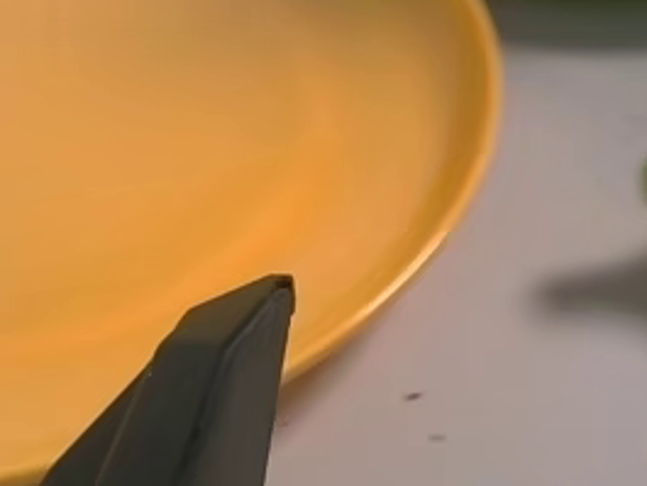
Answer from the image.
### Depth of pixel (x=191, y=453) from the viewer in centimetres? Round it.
It's 9 cm away.

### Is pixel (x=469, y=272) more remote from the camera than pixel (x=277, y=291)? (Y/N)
Y

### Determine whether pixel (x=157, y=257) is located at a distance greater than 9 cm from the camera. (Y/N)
Y

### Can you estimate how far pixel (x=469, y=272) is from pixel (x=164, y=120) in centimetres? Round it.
Straight line: 7 cm.

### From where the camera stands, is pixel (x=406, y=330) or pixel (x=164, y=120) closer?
I'd say pixel (x=406, y=330).

